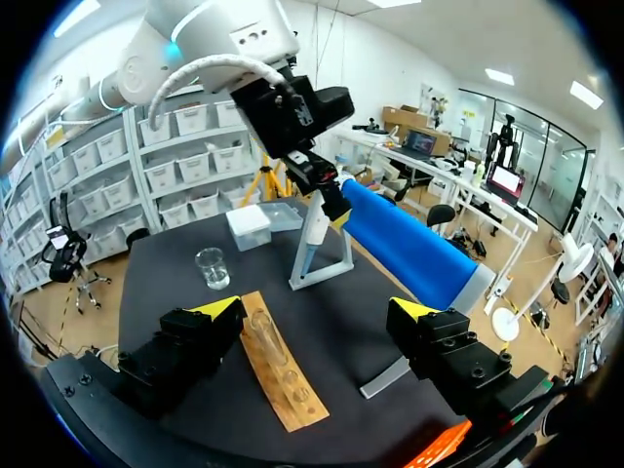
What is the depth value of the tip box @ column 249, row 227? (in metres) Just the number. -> 0.537
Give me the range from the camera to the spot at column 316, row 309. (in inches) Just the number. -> 16.1
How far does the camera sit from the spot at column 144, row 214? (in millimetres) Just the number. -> 1459
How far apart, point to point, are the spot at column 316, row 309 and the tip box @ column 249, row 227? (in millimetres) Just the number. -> 281
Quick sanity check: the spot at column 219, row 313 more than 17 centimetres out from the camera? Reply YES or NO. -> NO.
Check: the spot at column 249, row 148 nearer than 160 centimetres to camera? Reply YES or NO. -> NO.
